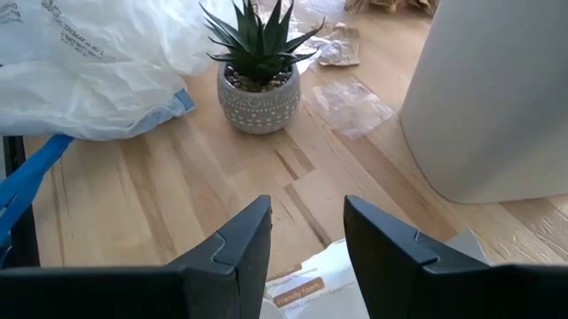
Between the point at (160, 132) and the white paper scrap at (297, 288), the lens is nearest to the white paper scrap at (297, 288).
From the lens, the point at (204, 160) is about 32.1 cm away.
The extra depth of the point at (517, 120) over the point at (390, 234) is 11.5 cm.
